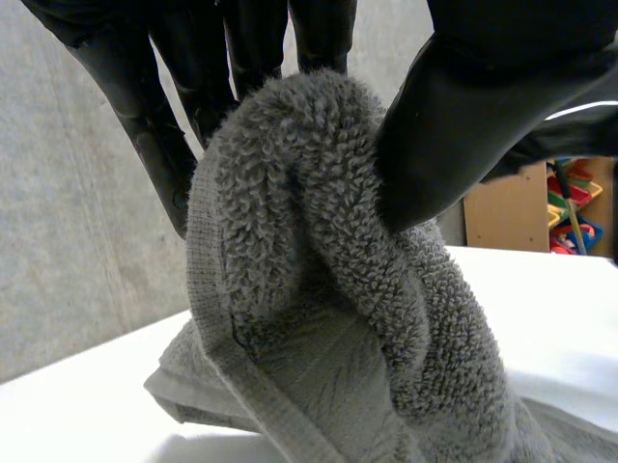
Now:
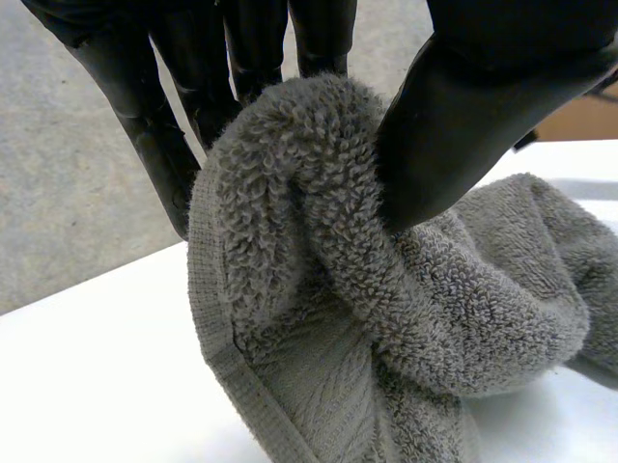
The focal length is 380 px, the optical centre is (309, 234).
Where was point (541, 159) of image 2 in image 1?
[475, 269]
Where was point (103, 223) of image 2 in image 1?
[4, 326]
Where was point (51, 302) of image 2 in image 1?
out of view
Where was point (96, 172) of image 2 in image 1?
[3, 269]
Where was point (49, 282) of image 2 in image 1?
out of view
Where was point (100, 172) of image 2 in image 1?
[9, 269]
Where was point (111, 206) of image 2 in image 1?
[17, 307]
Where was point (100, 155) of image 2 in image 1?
[12, 251]
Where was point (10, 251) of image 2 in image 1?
out of view
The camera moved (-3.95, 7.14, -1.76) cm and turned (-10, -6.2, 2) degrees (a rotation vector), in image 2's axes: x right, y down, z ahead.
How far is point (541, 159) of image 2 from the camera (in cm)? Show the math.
In image 1: (475, 269)
Lens distortion: small
With the camera's turn undone = (475, 269) rotated by (10, 6.2, -2) degrees = (527, 196)
Shift in y = 196 - 159 = 37 px
Pixels from centre = 196 - 234 = -38 px
Depth = (focal length · move down - pixels from centre · move ahead) / shift = (380 · 7.14 - (-38) · (-1.76)) / 37 = (2713.2 - 66.88) / 37 = 2646.32 / 37 = 71.5 cm
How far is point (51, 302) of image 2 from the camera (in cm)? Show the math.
In image 1: out of view, so can't triangulate
Depth ≈ 59.9 cm
